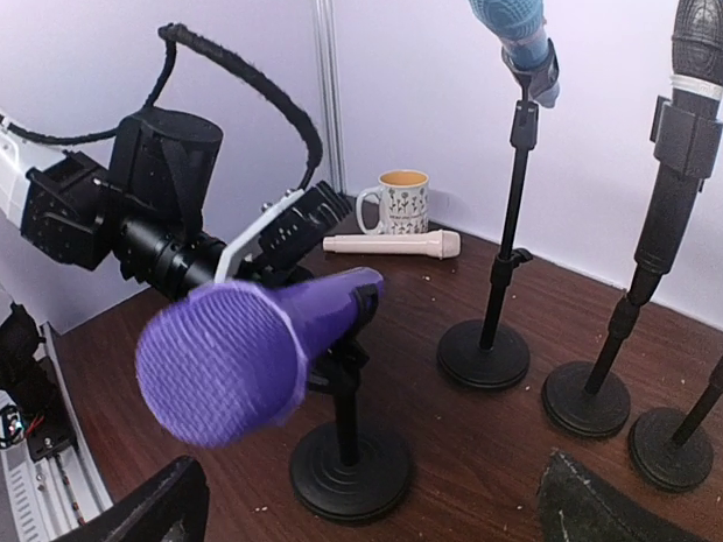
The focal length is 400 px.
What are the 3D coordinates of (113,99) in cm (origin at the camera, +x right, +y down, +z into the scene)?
(-41.6, -28.7, 53.1)

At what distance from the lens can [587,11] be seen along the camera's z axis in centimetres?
43.1

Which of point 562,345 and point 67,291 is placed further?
point 67,291

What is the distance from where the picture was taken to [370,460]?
0.334 m

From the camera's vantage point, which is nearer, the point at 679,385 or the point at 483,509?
the point at 483,509

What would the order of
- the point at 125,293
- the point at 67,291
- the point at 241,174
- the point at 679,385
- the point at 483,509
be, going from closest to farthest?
the point at 483,509 → the point at 679,385 → the point at 67,291 → the point at 125,293 → the point at 241,174

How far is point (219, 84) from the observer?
0.669m

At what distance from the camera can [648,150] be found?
0.465m

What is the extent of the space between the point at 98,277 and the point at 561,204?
83.4 centimetres

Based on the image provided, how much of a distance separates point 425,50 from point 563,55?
265 millimetres

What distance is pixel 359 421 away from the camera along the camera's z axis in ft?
1.264

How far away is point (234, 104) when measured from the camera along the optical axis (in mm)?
708

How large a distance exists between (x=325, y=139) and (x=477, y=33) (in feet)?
1.472

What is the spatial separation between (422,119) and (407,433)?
23.07 inches

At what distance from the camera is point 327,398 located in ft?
1.403

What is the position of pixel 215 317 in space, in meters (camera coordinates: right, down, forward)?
(-0.039, 0.012, 0.100)

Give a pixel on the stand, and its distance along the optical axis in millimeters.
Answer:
[349, 466], 328 millimeters

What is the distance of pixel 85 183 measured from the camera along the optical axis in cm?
24.3
